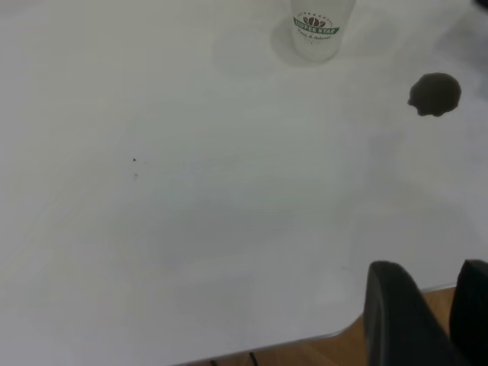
true width of the stain at column 436, row 93 ... 5.8 centimetres.
the stain at column 436, row 93 observed depth ... 57.2 centimetres.
